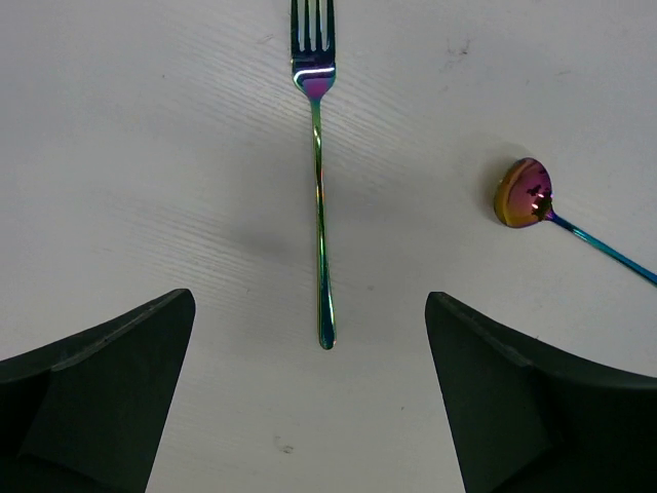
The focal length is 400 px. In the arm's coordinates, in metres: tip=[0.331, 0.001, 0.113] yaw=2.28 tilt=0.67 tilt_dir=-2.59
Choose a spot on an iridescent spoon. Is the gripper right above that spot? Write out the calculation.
Iridescent spoon: at (524, 197)
Where the gripper would land: (297, 246)
Offset right in the image ≈ 0.122 m
Offset up in the image ≈ 0.031 m
Image right, in the arm's axes = (cos(yaw), sin(yaw)) = (cos(2.28), sin(2.28)) = (-0.651, 0.759)
Image up, in the arm's axes = (-sin(yaw), cos(yaw)) = (-0.759, -0.651)
Move = offset right × image right + offset up × image up = 0.122 × (-0.651, 0.759) + 0.031 × (-0.759, -0.651) = (-0.103, 0.072) m
New position = tip + move = (0.331, 0.001) + (-0.103, 0.072) = (0.228, 0.073) m
Distance to move = √((-0.103)² + 0.072²) = 0.126 m
Lined up (within 0.02 m)? 0.126 ≥ 0.02, so no
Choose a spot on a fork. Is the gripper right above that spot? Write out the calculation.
Fork: at (313, 67)
Where the gripper would land: (297, 246)
Offset right in the image ≈ 0.009 m
Offset up in the image ≈ 0.099 m
Image right, in the arm's axes = (cos(yaw), sin(yaw)) = (cos(2.28), sin(2.28)) = (-0.651, 0.759)
Image up, in the arm's axes = (-sin(yaw), cos(yaw)) = (-0.759, -0.651)
Move = offset right × image right + offset up × image up = 0.009 × (-0.651, 0.759) + 0.099 × (-0.759, -0.651) = (-0.081, -0.058) m
New position = tip + move = (0.331, 0.001) + (-0.081, -0.058) = (0.250, -0.057) m
Distance to move = √((-0.081)² + (-0.058)²) = 0.100 m
Lined up (within 0.02 m)? 0.100 ≥ 0.02, so no
